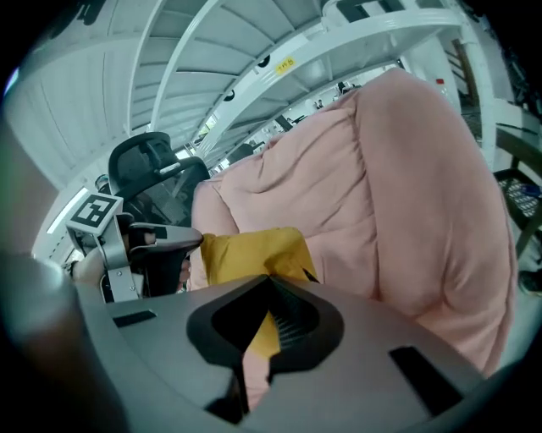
Q1. Which of pixel column 305, row 183 and pixel column 203, row 179 is the camera farther from?
A1. pixel column 203, row 179

Q2. I want to know how far pixel column 246, row 224 is from the camera.
A2. around 33.8 cm

Q3. Estimate depth: pixel column 157, row 189.
A3. around 32.8 cm

Q4. For this image, determine the depth of pixel column 175, row 200.
A4. around 39.3 cm

Q5. Can you measure pixel column 157, row 189 to pixel column 313, row 167?
A5. around 45.0 cm

Q6. Does the camera see pixel column 289, row 200 at a greater distance than pixel column 313, row 167?
A6. yes

